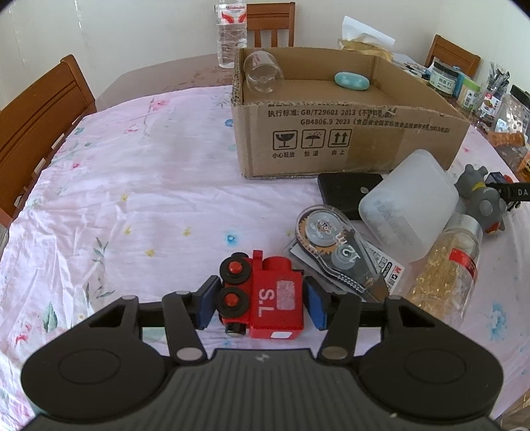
0.069 metres of clearance, enough for the red toy engine? Yes or no? yes
Estimate the distance from the camera to the cardboard box seen at (311, 126). [meters] A rough figure will do. Just the number. 0.18
